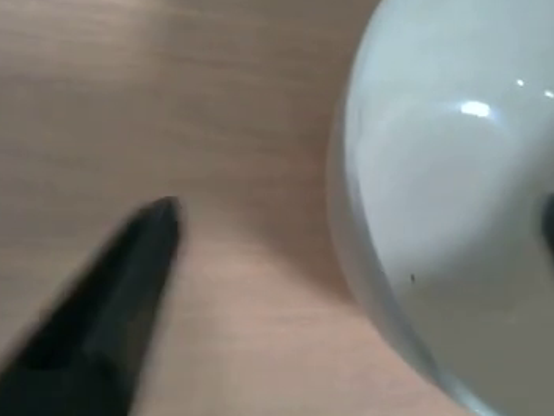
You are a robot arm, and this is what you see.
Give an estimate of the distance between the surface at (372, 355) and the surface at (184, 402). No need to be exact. About 8 centimetres.
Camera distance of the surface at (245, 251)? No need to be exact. About 21 centimetres.
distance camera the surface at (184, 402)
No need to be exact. About 19 centimetres.
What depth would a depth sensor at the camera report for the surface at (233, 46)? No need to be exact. About 21 centimetres.
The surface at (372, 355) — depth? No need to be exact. About 21 centimetres.
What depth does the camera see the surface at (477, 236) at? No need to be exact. About 20 centimetres.
